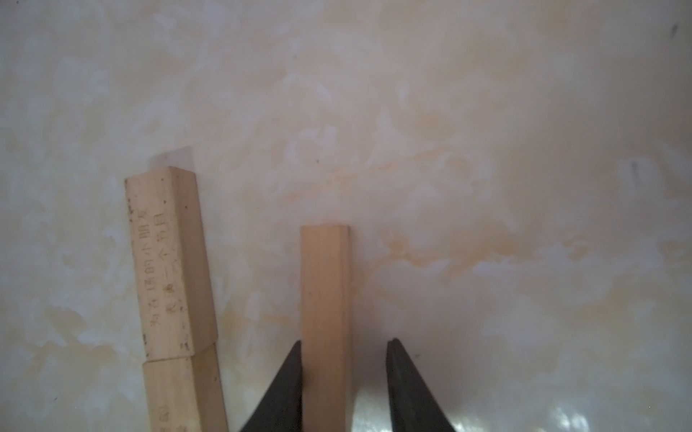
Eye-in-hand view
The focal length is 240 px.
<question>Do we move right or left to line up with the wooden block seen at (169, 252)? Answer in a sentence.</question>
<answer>To line up with the wooden block seen at (169, 252), the gripper must shift left.</answer>
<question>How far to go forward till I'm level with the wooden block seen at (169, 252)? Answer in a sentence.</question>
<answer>Along the gripper's pointing direction, the wooden block seen at (169, 252) lies ahead of the fingertips by 2.3cm.</answer>
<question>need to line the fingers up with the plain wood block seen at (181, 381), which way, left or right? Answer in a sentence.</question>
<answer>To reach the plain wood block seen at (181, 381), the hand has to go left.</answer>
